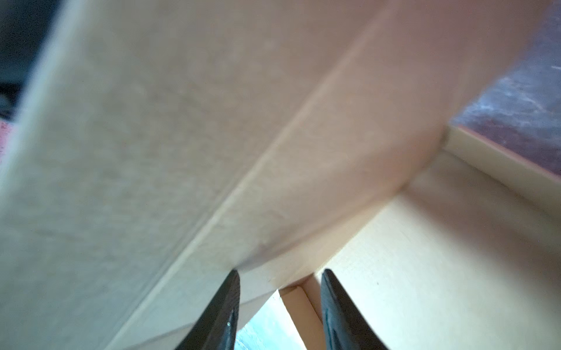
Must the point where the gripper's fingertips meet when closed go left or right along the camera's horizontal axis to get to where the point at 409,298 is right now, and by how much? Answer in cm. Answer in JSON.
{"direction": "right", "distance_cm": 11.4}

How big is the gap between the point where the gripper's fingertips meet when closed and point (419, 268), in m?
0.146

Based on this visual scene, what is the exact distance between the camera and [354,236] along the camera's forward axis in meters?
0.202

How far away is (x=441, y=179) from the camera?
0.571 ft

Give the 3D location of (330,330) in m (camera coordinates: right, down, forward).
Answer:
(0.022, 0.062, 0.081)

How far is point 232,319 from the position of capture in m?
0.081

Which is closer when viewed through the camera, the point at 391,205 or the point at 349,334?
the point at 349,334

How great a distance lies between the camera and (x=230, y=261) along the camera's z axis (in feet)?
0.297

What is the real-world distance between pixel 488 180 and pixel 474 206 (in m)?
0.022

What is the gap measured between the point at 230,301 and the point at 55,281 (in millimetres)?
52

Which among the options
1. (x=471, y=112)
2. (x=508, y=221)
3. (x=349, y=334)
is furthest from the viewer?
(x=471, y=112)

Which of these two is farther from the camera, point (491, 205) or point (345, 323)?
point (491, 205)

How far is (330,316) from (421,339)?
142 mm

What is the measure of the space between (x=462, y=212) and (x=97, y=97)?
0.228 m

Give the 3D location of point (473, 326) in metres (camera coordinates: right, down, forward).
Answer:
(0.144, 0.108, 0.145)

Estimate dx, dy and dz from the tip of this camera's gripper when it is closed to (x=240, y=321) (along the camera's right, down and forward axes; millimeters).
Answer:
(-32, 75, 80)

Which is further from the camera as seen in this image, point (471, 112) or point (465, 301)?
point (471, 112)

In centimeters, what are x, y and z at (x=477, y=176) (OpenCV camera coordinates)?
(16.5, 0.5, 16.2)

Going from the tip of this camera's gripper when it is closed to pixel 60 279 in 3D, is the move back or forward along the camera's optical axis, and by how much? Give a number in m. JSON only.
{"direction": "back", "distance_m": 0.044}

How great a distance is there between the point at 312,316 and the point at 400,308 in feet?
0.277

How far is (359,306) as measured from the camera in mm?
186

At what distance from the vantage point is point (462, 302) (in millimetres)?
150

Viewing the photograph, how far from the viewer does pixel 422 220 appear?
0.175m

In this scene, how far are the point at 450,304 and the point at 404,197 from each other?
0.272 feet

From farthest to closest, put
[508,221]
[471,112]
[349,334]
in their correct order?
[471,112]
[508,221]
[349,334]

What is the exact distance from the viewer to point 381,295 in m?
0.178

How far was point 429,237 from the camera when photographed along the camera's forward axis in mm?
169
